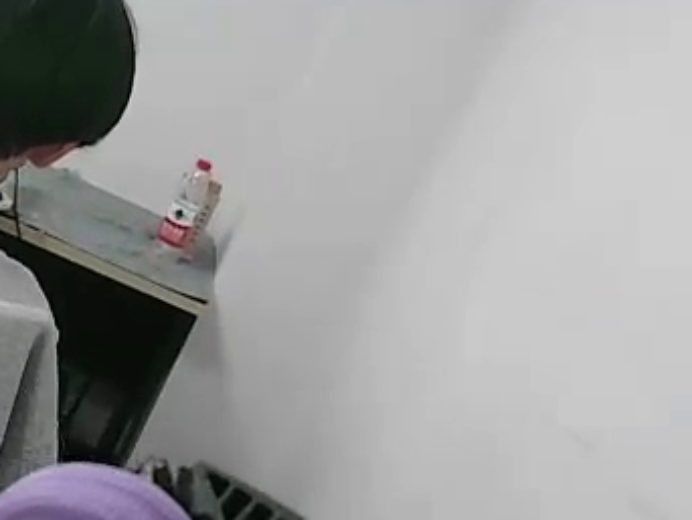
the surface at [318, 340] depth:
1.94 meters
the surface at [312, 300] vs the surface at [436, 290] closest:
the surface at [436, 290]
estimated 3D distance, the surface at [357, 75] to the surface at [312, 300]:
0.49 meters
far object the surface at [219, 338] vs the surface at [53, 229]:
the surface at [219, 338]
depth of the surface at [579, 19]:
1.44 meters
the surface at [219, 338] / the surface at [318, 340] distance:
0.24 meters
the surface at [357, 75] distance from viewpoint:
2.01 meters
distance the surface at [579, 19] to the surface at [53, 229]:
0.95 meters
